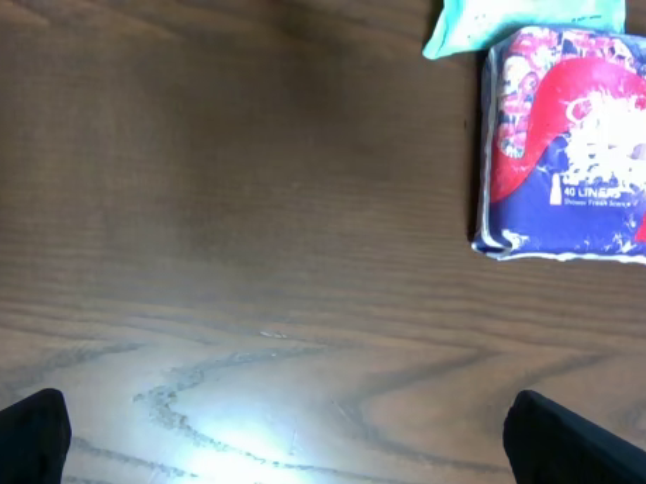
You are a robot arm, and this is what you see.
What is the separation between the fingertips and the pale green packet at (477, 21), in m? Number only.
0.291

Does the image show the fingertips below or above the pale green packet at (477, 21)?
below

